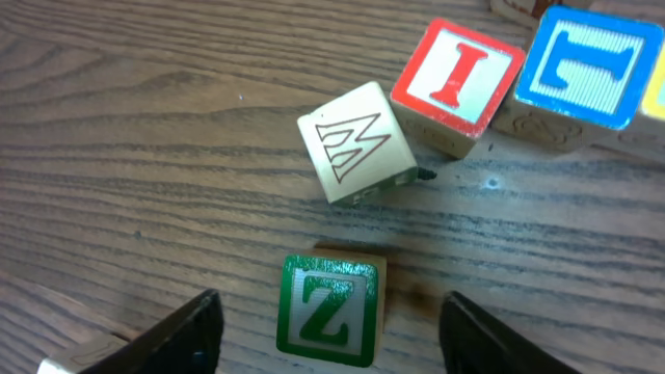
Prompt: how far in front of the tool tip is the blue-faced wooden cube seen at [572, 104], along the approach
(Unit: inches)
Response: 0.8 inches.

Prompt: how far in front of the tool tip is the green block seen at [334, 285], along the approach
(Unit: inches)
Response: 0.3 inches.

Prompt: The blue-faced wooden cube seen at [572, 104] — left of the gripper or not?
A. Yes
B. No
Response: B. No

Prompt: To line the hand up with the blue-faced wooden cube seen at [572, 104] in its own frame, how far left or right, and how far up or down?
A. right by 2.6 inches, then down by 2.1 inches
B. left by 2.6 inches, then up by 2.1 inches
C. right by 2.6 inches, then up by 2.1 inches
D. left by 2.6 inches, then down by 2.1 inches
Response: C. right by 2.6 inches, then up by 2.1 inches

